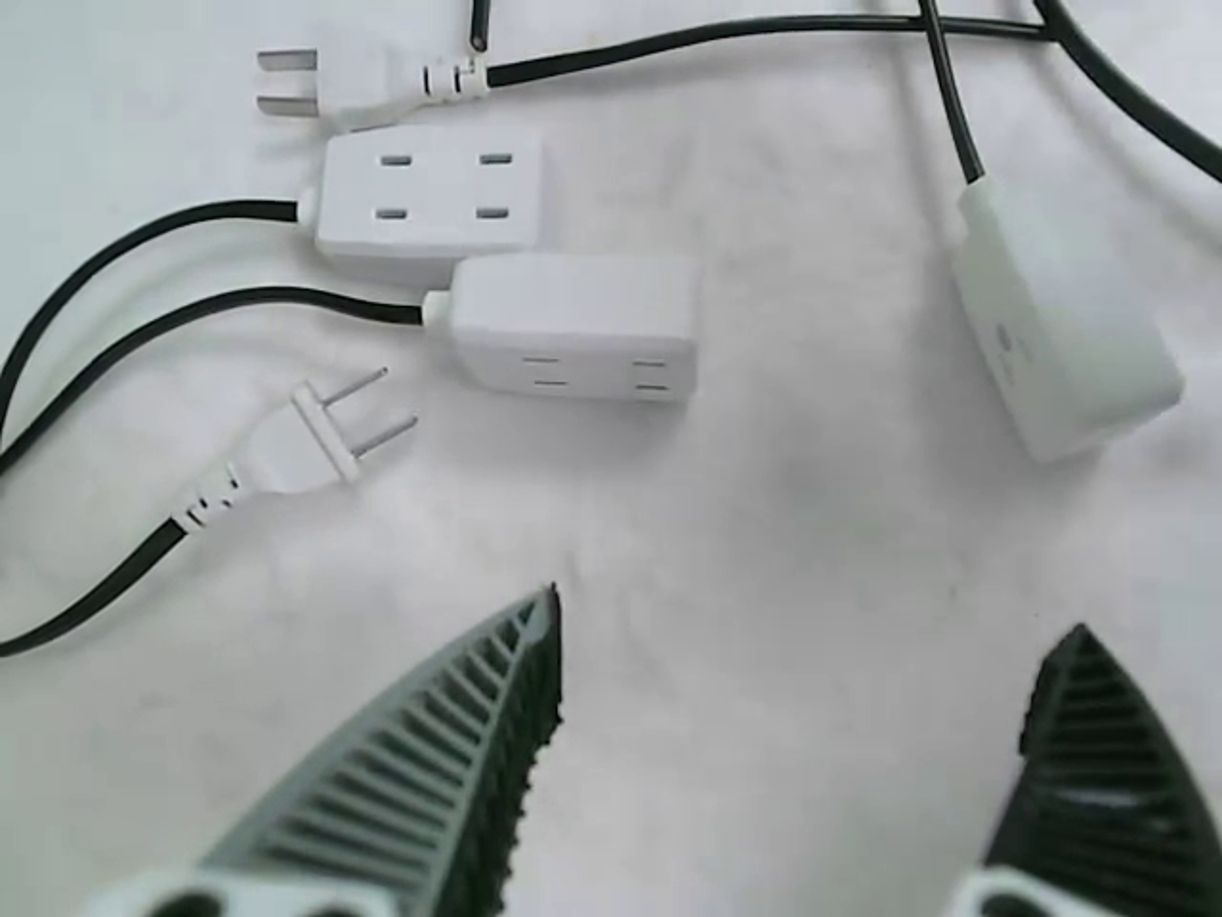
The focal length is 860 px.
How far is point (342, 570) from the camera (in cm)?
18.0
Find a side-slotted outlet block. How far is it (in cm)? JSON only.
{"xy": [573, 327], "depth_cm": 15.4}
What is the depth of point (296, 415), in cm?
17.0
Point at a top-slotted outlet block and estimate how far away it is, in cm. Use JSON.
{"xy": [430, 191], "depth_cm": 17.0}
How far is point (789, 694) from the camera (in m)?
0.170
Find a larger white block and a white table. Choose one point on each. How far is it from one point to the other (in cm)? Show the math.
Larger white block: pixel (1060, 316), depth ≈ 15.0 cm
White table: pixel (802, 490), depth ≈ 17.3 cm
Offset across the image ≈ 4.9 cm
Depth offset = 17.3 - 15.0 = 2.3 cm
Total distance = sqrt(offset across the image^2 + depth offset^2) = sqrt(4.9^2 + 2.3^2) = 5.4 cm
